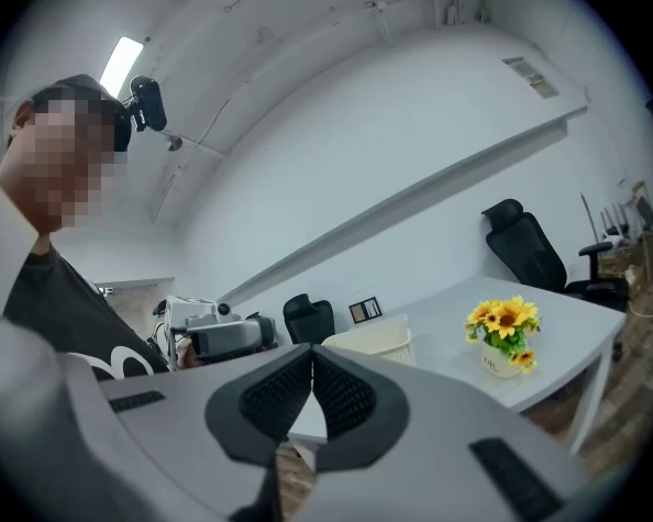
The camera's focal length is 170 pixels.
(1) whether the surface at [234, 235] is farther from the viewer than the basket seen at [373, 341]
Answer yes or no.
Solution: Yes.
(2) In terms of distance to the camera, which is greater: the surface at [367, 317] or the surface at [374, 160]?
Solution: The surface at [367, 317].
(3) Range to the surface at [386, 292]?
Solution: 1.19 m.
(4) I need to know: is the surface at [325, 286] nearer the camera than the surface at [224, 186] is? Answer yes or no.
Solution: Yes.
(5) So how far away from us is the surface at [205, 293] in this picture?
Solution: 1.86 m.
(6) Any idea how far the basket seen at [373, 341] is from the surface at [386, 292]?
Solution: 0.61 m.
